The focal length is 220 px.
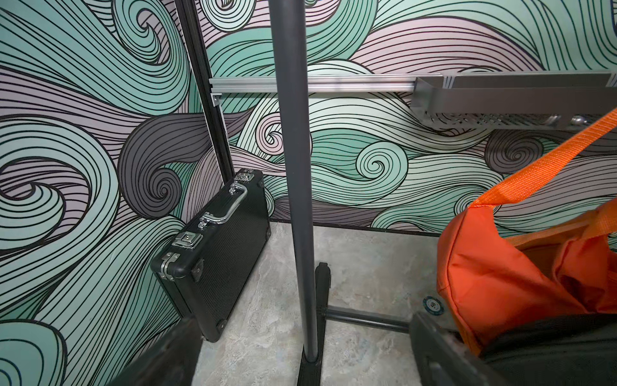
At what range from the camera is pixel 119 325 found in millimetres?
375

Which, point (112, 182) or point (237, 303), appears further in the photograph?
point (237, 303)

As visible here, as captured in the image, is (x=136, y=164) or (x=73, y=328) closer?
(x=73, y=328)

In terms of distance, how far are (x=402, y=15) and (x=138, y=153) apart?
56.1 centimetres

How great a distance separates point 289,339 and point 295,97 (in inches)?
17.21

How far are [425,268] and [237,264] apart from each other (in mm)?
462

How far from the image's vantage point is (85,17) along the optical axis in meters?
0.299

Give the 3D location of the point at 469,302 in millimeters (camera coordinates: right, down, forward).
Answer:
(195, 117, 255)

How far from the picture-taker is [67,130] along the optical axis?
285 mm

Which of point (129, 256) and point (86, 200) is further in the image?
point (129, 256)

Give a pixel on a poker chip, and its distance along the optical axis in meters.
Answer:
[433,305], 0.475 meters

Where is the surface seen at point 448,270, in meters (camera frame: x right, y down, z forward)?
(0.177, 0.084, 0.264)

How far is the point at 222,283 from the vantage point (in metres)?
0.414

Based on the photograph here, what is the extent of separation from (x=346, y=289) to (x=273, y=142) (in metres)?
0.413

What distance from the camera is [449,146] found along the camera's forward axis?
54.2 centimetres

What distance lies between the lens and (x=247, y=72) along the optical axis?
52.7 cm

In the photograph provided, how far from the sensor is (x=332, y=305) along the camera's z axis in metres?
0.482

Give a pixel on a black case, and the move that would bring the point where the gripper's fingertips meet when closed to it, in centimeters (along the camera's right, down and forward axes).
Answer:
[217, 240], offset (-15.1, 2.0, 28.0)

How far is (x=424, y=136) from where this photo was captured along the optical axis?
0.541 meters
